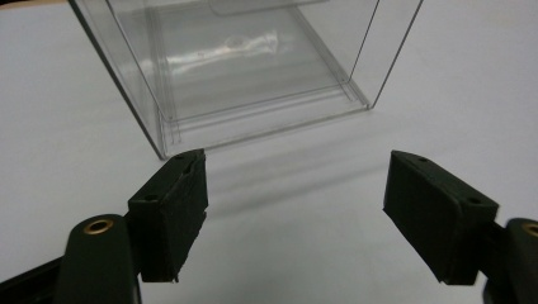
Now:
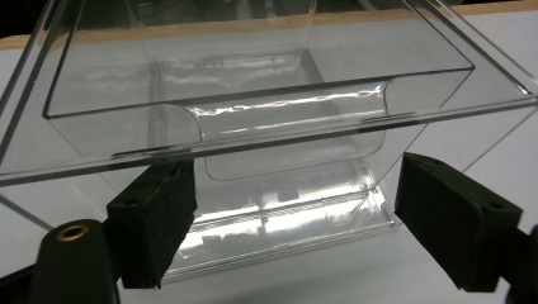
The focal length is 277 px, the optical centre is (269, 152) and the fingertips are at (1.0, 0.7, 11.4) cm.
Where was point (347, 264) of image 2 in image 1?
[331, 136]
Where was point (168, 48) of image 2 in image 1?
out of view
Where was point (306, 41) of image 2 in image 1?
out of view
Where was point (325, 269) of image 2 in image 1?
[313, 141]
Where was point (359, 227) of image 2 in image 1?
[340, 111]
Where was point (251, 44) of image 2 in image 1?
out of view
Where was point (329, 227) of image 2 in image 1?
[313, 112]
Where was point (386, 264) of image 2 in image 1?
[363, 135]
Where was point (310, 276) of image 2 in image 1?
[301, 146]
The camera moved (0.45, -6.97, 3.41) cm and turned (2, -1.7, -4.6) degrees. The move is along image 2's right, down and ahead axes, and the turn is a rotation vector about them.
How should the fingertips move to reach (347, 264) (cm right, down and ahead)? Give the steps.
Match in image 1: (331, 136)
Lens distortion: small
Corrected for the turn = (331, 136) rotated by (-2, 1.7, 4.6) degrees = (340, 151)
Parallax in y = 151 - 264 = -113 px
Pixels from centre = 151 - 152 = -1 px
Depth = (focal length * move down - pixels from centre * move ahead) / parallax = (277 * (-6.97) - (-1) * 3.41) / (-113) = (-1930.69 - (-3.41)) / (-113) = -1927.28 / (-113) = 17.1 cm
Right of the camera = (x - centre x) * depth / focal length = (347 - 269) * 17.1 / 277 = 4.8 cm
Down from the camera = (y - centre y) * depth / focal length = (264 - 152) * 17.1 / 277 = 6.9 cm
From the fingertips = (right, down, depth) - fingertips = (4.8, 6.9, 17.1) - (1.0, 0.7, 11.4) = (3.8, 6.2, 5.7) cm
If I closed now, would that point be between the fingertips? no
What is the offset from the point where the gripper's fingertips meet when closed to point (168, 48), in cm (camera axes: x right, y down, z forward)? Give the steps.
Match in image 1: out of view, so can't triangulate
Estimated depth ≈ 25.9 cm
Right of the camera = (x - centre x) * depth / focal length = (168 - 269) * 25.9 / 277 = -9.4 cm
Down from the camera = (y - centre y) * depth / focal length = (48 - 152) * 25.9 / 277 = -9.7 cm
From the fingertips = (right, down, depth) - fingertips = (-9.4, -9.7, 25.9) - (1.0, 0.7, 11.4) = (-10.4, -10.4, 14.5) cm
If I closed now, would that point be between the fingertips? no
